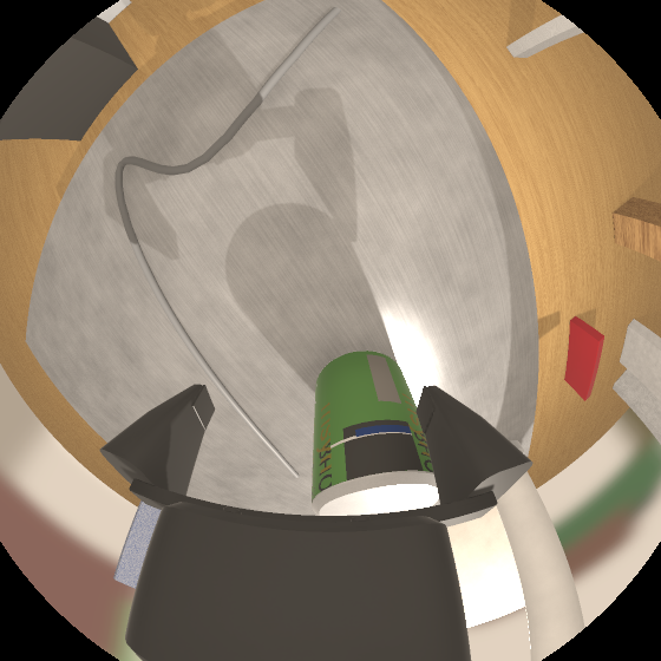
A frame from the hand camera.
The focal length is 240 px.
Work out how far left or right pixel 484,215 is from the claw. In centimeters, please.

11.9 right

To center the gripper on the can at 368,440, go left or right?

right

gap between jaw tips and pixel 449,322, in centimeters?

12.8

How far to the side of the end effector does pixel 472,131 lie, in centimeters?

10.7 right

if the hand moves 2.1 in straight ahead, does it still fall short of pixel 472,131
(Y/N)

Y.

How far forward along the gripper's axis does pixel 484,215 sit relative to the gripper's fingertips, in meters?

0.079

